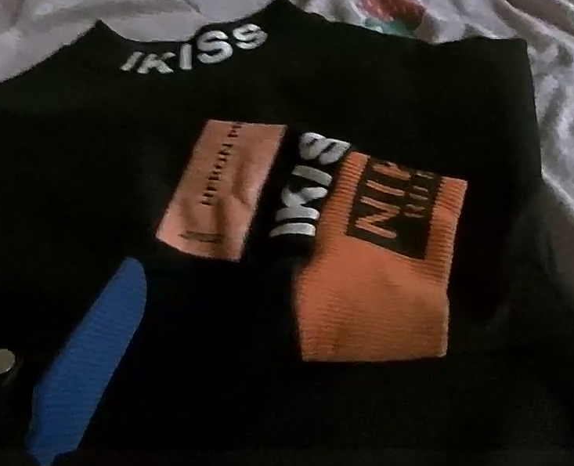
Could you estimate how far the surface at (x=549, y=130) is from the camera?
Answer: approximately 21.1 cm
Give me the depth of the surface at (x=402, y=289).
Answer: approximately 16.4 cm
Report the point-to-point distance between the surface at (x=549, y=130) and the surface at (x=160, y=17).
Answer: approximately 27.4 cm
How far away from the viewer does the surface at (x=563, y=127) sit?
Answer: approximately 21.0 cm
